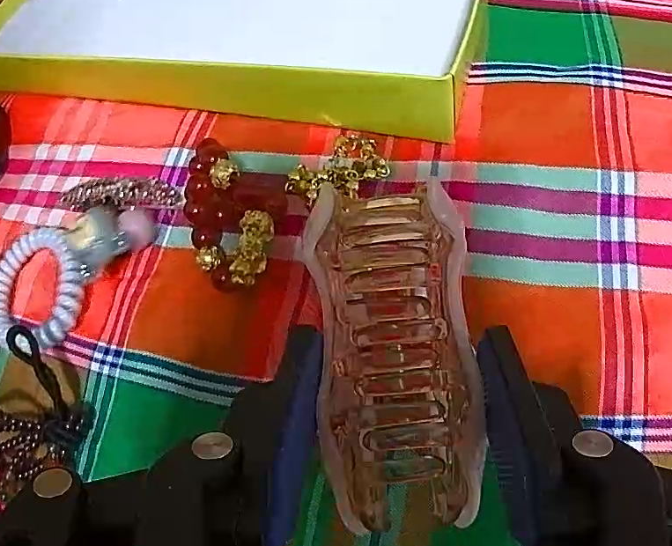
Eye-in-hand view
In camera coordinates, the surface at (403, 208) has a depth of twelve centimetres.
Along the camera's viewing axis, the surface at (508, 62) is twenty centimetres out.
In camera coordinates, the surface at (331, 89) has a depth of eighteen centimetres.
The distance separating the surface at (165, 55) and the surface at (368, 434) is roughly twenty-one centimetres.
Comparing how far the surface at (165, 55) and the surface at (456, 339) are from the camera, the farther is the surface at (165, 55).
